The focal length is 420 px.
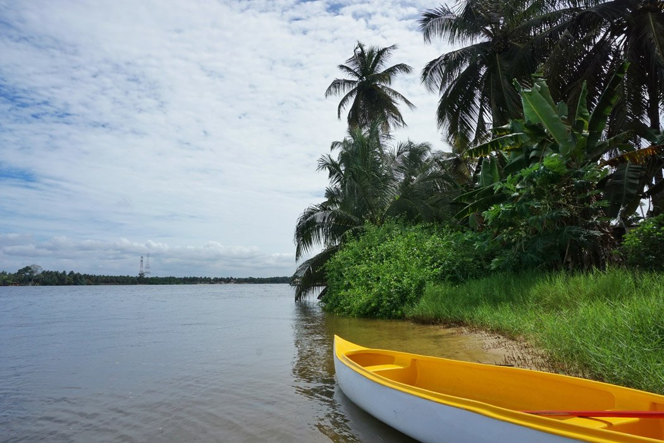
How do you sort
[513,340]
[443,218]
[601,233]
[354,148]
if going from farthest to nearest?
[354,148] → [443,218] → [601,233] → [513,340]

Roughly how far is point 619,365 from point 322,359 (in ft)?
15.2

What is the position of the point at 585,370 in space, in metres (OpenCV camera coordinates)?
(2.82, 1.66, 4.63)

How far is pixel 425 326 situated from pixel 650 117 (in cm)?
1009

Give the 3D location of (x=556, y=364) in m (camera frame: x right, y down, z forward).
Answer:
(2.71, 1.72, 5.02)

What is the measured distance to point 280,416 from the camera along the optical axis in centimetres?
464

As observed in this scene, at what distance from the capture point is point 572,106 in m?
13.0

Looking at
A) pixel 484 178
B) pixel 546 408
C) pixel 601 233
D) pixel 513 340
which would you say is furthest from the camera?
pixel 484 178

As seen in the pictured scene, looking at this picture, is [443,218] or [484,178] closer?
[484,178]

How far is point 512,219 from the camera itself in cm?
1004

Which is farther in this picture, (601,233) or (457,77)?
(457,77)

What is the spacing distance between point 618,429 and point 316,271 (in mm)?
15602

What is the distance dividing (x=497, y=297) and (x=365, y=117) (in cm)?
1842

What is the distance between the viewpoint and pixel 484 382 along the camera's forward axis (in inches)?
169

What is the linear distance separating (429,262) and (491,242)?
7.97 feet

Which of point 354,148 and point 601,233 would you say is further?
point 354,148

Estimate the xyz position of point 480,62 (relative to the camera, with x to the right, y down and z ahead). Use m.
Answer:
(5.89, -6.32, 16.55)

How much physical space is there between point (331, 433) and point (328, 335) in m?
6.18

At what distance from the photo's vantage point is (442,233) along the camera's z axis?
14.3 m

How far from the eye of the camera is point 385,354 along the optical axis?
5.45 m

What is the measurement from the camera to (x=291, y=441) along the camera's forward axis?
13.0ft

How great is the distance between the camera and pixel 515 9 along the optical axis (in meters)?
14.4

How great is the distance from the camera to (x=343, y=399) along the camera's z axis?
203 inches
